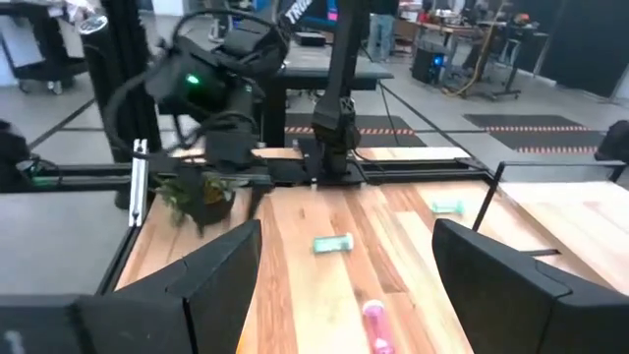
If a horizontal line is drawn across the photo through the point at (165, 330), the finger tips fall above it.
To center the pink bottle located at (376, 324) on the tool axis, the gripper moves 6.3 cm to the right and 25.7 cm down.
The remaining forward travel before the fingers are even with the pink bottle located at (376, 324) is 21.7 cm.
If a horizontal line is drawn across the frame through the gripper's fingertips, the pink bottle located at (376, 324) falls below it.
